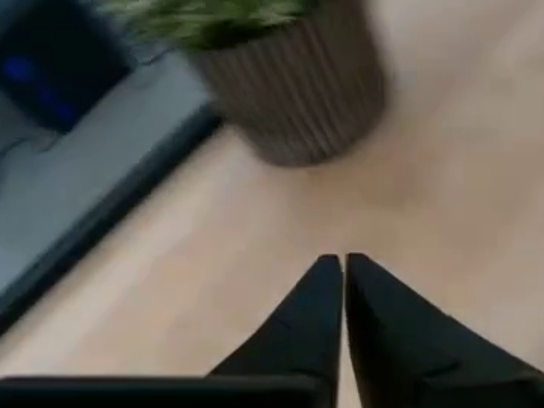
Q1. 80 centimeters — is the point at (529, 46) closer than that to the camera? Yes or no?
A1. Yes

Q2. What's the camera's distance to the point at (55, 77)?
A2. About 212.2 centimeters

Q3. What's the z-distance of the point at (435, 53) from the camera?
A3. About 37.8 centimeters

